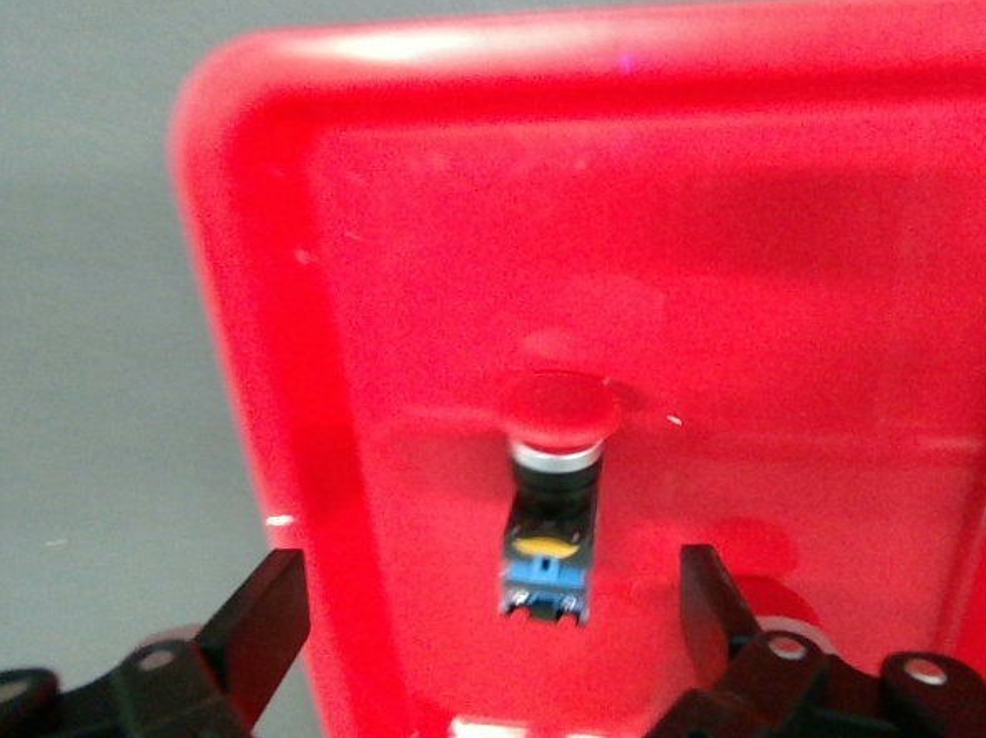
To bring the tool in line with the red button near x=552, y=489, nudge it right.
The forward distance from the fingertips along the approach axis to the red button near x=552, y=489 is 3 centimeters.
